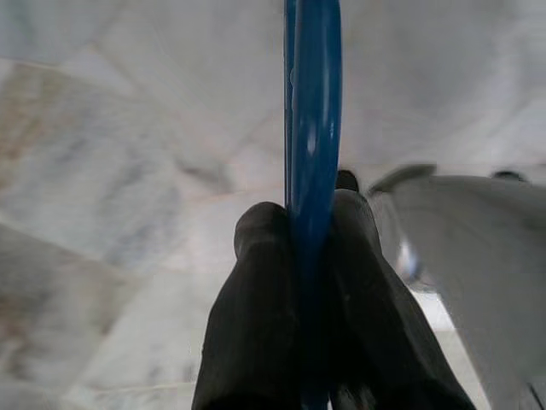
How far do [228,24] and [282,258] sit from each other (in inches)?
24.36

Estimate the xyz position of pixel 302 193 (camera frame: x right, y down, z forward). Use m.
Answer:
(0.006, -0.002, 0.069)

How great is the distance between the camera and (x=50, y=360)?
0.813 meters

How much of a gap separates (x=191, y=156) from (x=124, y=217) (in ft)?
0.595

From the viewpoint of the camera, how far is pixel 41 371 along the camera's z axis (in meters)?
0.825

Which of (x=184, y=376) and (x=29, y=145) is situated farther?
(x=184, y=376)

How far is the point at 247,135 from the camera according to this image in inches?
25.18

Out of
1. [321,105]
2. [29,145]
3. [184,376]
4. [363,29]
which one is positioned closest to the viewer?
[321,105]

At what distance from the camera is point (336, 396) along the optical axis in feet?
0.224

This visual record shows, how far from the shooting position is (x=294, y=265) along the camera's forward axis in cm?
7.1

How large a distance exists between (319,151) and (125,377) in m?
0.875

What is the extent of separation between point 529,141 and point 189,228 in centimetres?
64.1

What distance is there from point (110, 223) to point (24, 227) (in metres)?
0.202

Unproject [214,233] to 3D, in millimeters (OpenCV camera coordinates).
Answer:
(-116, 55, 680)

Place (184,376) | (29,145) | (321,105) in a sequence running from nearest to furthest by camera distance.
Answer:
(321,105) → (29,145) → (184,376)

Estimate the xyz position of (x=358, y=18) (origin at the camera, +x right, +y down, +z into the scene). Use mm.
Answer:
(143, -314, 577)

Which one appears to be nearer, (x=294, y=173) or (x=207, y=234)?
(x=294, y=173)

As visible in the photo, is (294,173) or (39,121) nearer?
(294,173)

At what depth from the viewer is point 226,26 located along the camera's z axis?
0.591 meters

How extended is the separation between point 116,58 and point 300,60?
0.658 meters

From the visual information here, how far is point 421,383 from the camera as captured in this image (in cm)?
6.1

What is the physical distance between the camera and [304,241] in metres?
0.071

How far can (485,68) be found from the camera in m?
0.587
